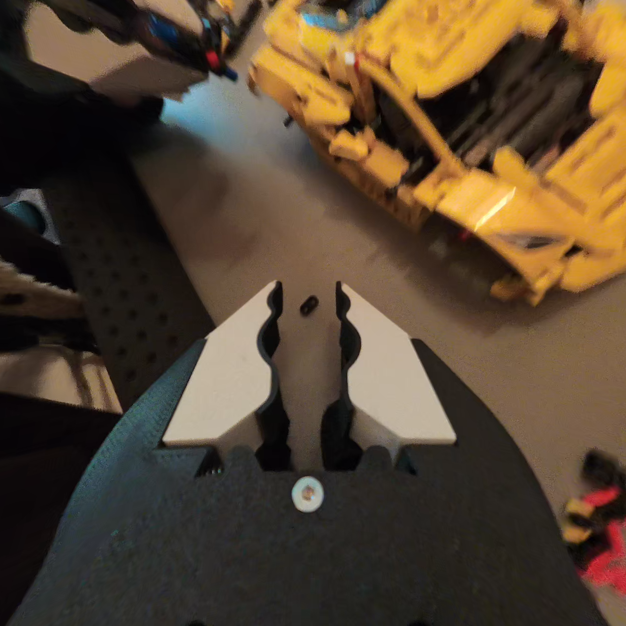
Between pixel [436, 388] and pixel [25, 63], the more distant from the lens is pixel [25, 63].
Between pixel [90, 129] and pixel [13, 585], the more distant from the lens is pixel [90, 129].
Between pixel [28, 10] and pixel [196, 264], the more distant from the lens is pixel [196, 264].
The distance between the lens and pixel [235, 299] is 21.3 cm.
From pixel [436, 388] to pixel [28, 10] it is 25.1 cm.
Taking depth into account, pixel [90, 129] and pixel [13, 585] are 35.7 cm apart.
